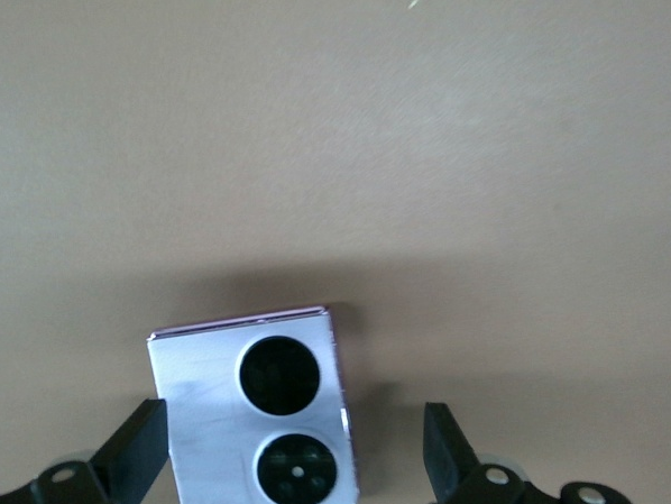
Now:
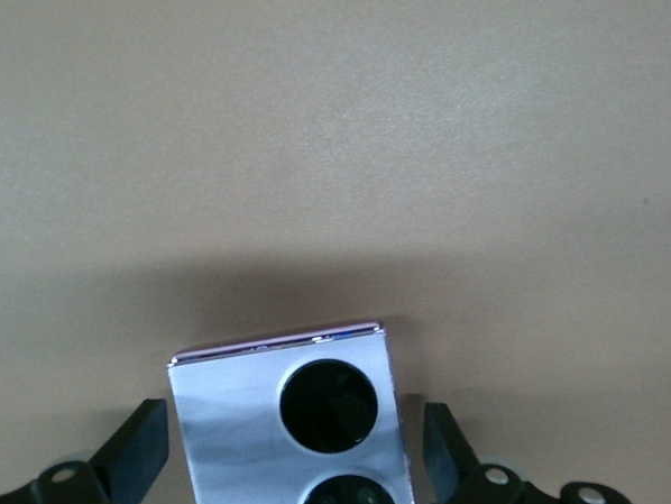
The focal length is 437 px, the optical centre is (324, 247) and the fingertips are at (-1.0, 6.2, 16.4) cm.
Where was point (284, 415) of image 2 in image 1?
[242, 382]
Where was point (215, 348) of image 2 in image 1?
[187, 326]
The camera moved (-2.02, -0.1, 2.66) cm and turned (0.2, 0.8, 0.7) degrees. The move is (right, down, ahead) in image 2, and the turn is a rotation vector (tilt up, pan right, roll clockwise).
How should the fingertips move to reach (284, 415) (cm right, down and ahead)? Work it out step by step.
Same point in image 1: (242, 382)
Lens distortion: small
Corrected for the turn = (242, 382) rotated by (-0.2, -0.8, -0.7) degrees = (237, 385)
Parallax in x = 237 - 284 = -47 px
Pixels from centre = 237 - 324 = -87 px
Depth = (focal length × move right - pixels from centre × move ahead) / parallax = (437 × (-2.02) - (-87) × 2.66) / (-47) = (-882.74 - (-231.42)) / (-47) = -651.32 / (-47) = 13.9 cm
Right of the camera = (x - centre x) × depth / focal length = (284 - 324) × 13.9 / 437 = -1.3 cm
Down from the camera = (y - centre y) × depth / focal length = (415 - 247) × 13.9 / 437 = 5.3 cm
From the fingertips = (right, down, depth) - fingertips = (-1.3, 5.3, 13.9) - (-1.0, 6.2, 16.4) = (-0.3, -0.9, -2.5) cm
Would the fingertips close on that exact spot? maybe
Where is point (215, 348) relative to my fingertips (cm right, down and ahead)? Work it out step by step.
Same point in image 1: (187, 326)
Lens distortion: small
Corrected for the turn = (187, 326) rotated by (-0.2, -0.8, -0.7) degrees = (181, 330)
Parallax in x = 181 - 215 = -34 px
Pixels from centre = 181 - 324 = -143 px
Depth = (focal length × move right - pixels from centre × move ahead) / parallax = (437 × (-2.02) - (-143) × 2.66) / (-34) = (-882.74 - (-380.38)) / (-34) = -502.36 / (-34) = 14.8 cm
Right of the camera = (x - centre x) × depth / focal length = (215 - 324) × 14.8 / 437 = -3.7 cm
Down from the camera = (y - centre y) × depth / focal length = (348 - 247) × 14.8 / 437 = 3.4 cm
From the fingertips = (right, down, depth) - fingertips = (-3.7, 3.4, 14.8) - (-1.0, 6.2, 16.4) = (-2.7, -2.8, -1.6) cm
Would the fingertips close on that exact spot? no
